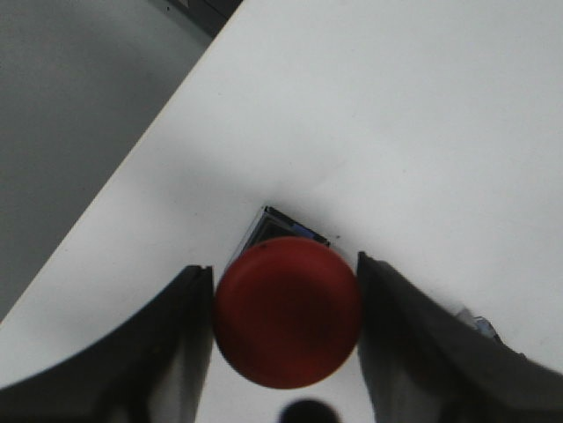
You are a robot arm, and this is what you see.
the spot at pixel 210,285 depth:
0.12 m.
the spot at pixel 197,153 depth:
0.18 m.
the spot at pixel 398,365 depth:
0.09 m.
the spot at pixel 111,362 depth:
0.07 m.
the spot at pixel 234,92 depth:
0.18 m.
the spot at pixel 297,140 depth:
0.18 m.
